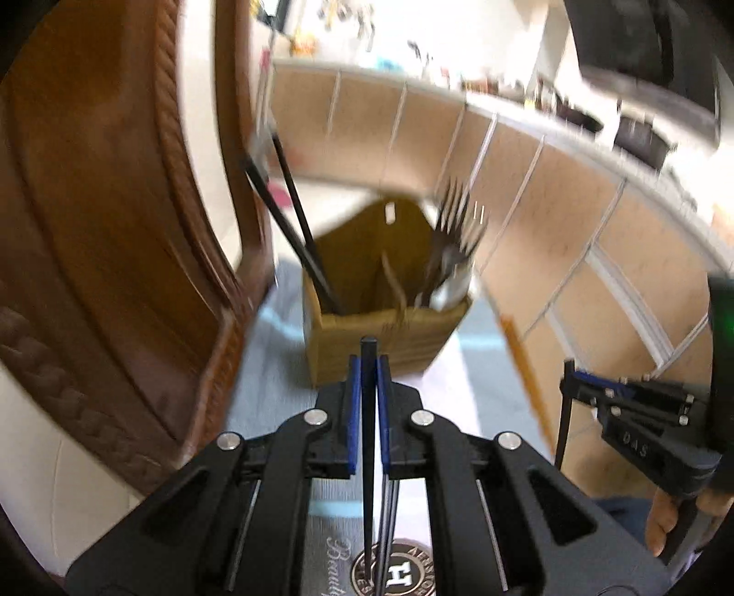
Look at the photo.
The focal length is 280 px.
Compute the depth of the spot at pixel (x=346, y=430) in camera coordinates.
A. 2.0 in B. 2.9 in C. 1.3 in
Answer:
B
distance from the black chopstick at (x=368, y=440) to the spot at pixel (x=310, y=374)?
A. 5.2 in B. 7.8 in C. 11.6 in D. 17.2 in
Answer:
B
Guess how far the black chopstick at (x=368, y=440) is from the lens.
A. 4.6 in B. 2.1 in C. 3.1 in D. 1.4 in
Answer:
A
Tell me the distance from the viewpoint to the spot at pixel (x=326, y=107).
A. 54.2 in B. 82.1 in
Answer:
A
What is the depth value of the spot at pixel (x=367, y=220)?
A. 5.2 in B. 10.4 in
Answer:
B
